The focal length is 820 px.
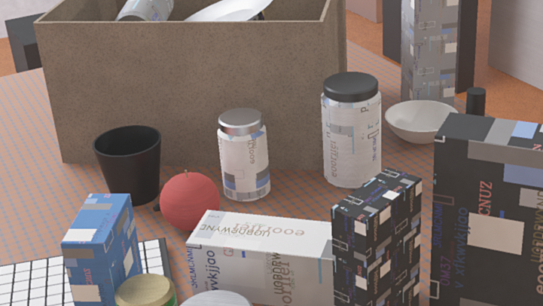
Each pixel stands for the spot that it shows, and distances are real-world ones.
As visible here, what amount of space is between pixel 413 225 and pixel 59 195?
57.3 cm

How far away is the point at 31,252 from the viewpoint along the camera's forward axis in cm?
102.6

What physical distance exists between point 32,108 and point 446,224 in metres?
0.853

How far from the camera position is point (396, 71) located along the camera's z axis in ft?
4.779

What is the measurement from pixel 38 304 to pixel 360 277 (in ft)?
1.255

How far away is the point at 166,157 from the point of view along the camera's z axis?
1196mm

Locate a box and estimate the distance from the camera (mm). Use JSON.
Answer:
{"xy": [101, 263], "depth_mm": 728}

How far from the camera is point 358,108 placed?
3.429ft

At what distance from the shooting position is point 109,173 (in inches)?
42.56

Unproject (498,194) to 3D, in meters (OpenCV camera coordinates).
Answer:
(0.216, 0.039, 0.775)

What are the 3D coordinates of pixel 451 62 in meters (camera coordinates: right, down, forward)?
(0.276, -0.138, 1.253)

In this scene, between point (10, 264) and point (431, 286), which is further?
point (10, 264)

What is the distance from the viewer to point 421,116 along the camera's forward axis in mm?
1261

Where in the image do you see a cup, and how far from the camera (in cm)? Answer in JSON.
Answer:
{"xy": [130, 167], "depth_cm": 106.8}

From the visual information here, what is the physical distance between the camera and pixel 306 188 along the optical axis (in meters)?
1.121

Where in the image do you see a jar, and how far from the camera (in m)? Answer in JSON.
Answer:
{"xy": [244, 154], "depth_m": 1.056}

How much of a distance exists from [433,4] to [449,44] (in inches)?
2.79

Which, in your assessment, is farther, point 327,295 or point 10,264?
point 10,264

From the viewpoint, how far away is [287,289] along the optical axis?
88.5 centimetres
